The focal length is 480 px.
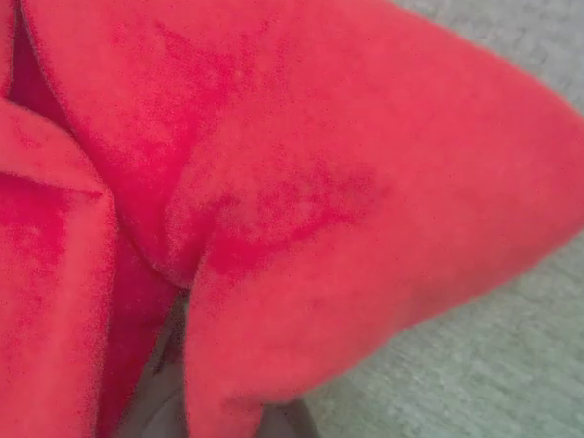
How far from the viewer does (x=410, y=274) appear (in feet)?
0.28

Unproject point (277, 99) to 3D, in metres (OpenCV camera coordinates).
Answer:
(-0.003, -0.023, 0.094)

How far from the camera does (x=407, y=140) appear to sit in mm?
88

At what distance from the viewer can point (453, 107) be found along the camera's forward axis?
8.9 centimetres

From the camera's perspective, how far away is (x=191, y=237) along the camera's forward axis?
0.313 feet

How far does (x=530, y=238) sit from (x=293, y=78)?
1.95 inches

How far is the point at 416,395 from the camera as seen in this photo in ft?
0.31

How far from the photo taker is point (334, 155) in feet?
0.29

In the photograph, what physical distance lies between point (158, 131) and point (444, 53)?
5.5cm

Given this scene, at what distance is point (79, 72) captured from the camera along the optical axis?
0.325ft

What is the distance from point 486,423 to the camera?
0.298ft

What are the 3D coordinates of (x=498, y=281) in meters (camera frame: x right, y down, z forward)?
(0.036, 0.011, 0.091)

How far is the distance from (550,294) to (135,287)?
0.08 metres

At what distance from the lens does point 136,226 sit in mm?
98

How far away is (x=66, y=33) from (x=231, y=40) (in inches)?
1.48

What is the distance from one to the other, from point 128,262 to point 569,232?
8.0cm

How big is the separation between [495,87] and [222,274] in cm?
5.6

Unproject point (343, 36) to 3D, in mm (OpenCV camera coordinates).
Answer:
(9, -33, 93)
